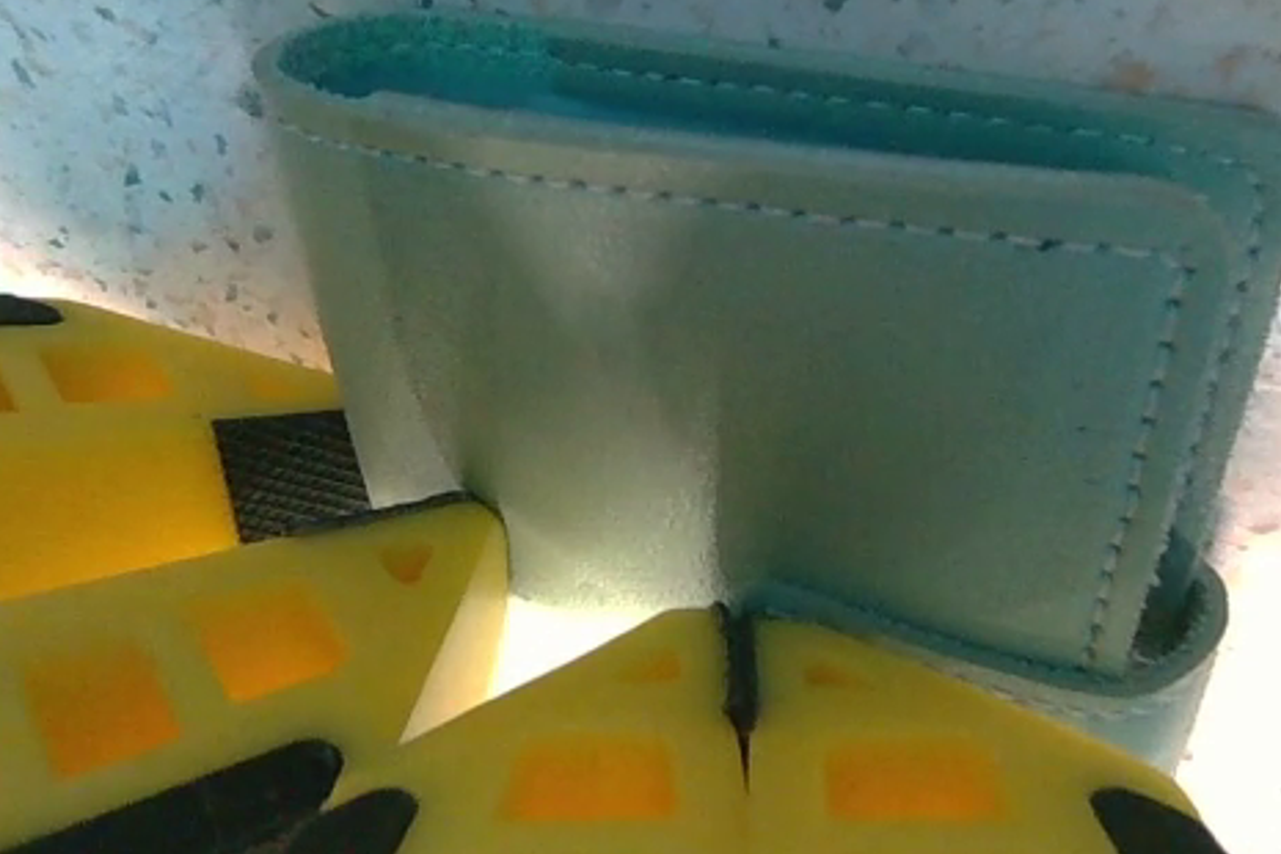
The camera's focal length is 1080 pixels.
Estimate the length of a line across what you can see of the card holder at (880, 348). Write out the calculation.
Physical size ≈ 7.6 cm
Edge pixels: (310, 254), (1231, 437)
Size in the image = √((1231 − 310)² + (437 − 254)²) = 939 px
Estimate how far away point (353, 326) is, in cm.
9.5
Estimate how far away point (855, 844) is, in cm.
5.8
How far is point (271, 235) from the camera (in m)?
0.116
